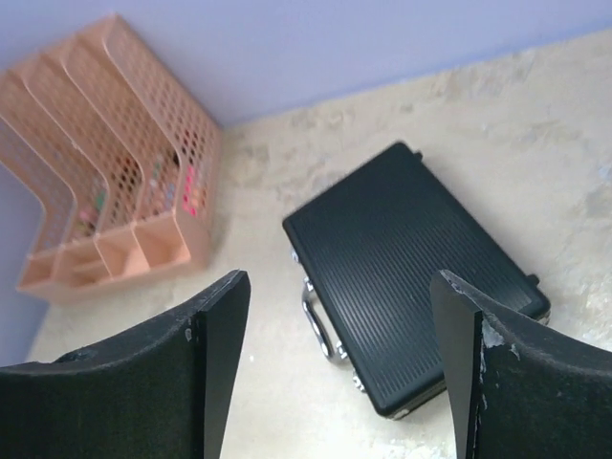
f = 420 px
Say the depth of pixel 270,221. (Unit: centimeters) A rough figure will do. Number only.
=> 68
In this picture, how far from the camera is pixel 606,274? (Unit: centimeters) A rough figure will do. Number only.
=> 42
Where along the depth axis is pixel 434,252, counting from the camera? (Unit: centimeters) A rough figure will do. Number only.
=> 46
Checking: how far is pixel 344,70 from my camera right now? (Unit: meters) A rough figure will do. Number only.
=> 0.71
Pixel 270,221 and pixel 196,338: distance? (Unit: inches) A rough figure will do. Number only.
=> 23
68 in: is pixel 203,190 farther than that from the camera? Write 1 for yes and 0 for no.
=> 0
